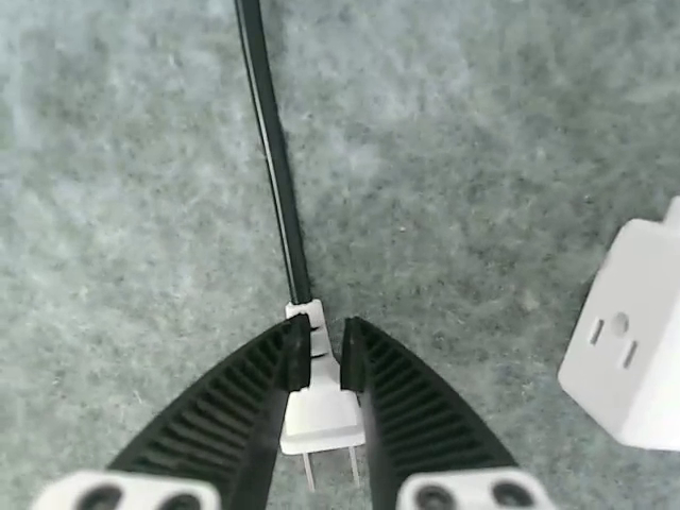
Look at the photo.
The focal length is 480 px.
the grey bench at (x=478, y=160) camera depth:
11.9 cm.
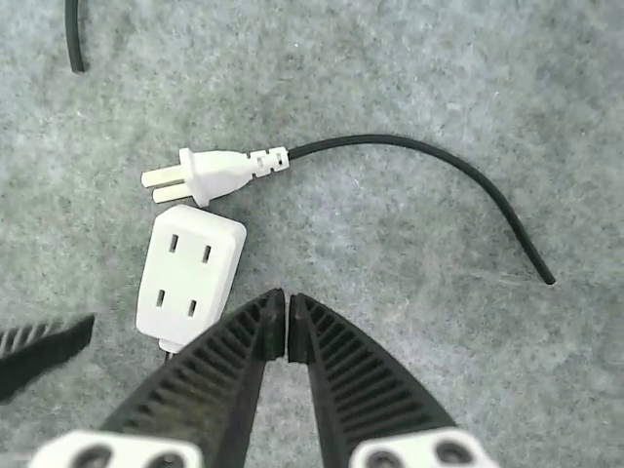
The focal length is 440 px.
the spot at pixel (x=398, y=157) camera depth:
17.5 cm.
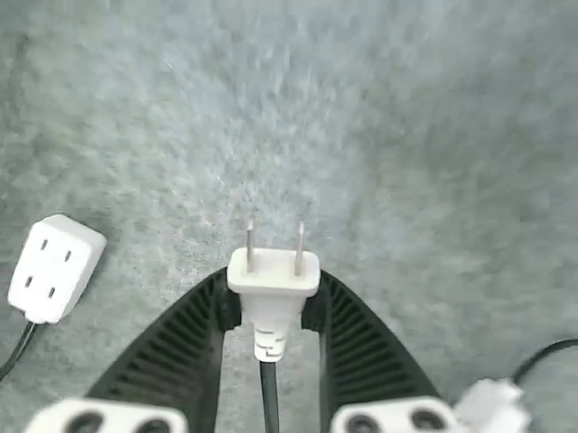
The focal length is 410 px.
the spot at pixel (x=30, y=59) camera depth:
19.5 cm.
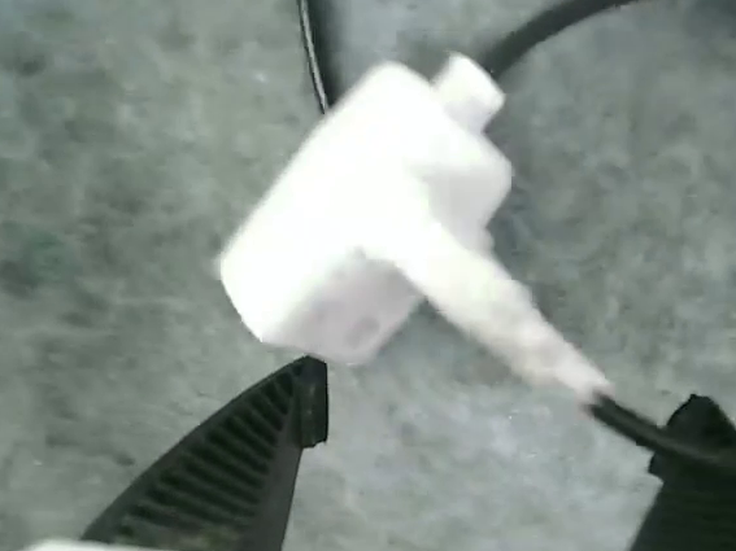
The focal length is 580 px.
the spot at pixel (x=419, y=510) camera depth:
14.8 cm.
